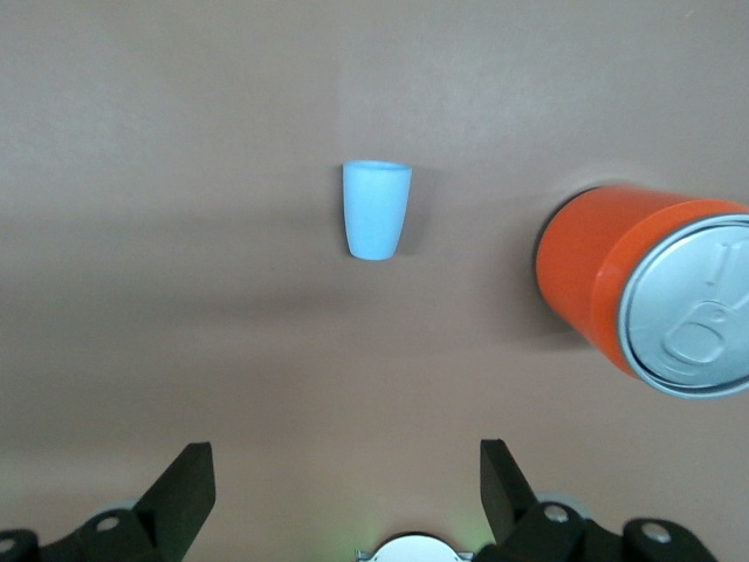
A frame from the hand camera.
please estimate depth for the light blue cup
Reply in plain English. The camera's distance to the light blue cup comes out to 495 millimeters.
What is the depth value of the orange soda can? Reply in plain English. Seen from the camera, the orange soda can lies at a depth of 382 millimeters.
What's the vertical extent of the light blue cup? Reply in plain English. In this pose, the height of the light blue cup is 66 millimeters.
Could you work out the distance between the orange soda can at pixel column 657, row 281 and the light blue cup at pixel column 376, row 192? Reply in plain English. The 3D distance between the orange soda can at pixel column 657, row 281 and the light blue cup at pixel column 376, row 192 comes to 282 millimeters.
